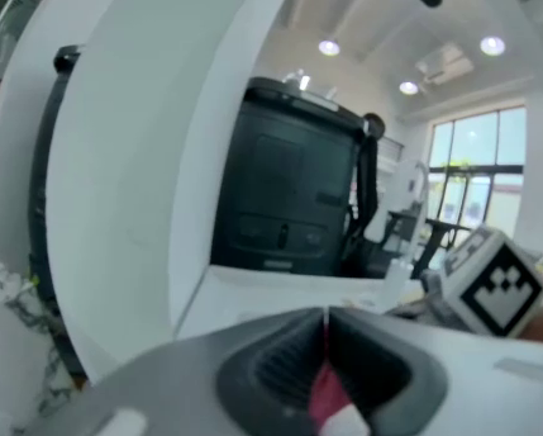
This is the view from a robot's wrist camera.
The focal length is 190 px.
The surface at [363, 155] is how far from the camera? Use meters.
About 0.654 m.
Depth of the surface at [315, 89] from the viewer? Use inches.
About 186.1 in.
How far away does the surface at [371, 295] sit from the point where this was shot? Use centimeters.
About 42.1 cm.
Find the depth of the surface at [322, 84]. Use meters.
About 4.633 m.
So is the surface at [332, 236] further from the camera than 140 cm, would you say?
No.
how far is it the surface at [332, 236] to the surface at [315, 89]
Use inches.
About 221.1 in.
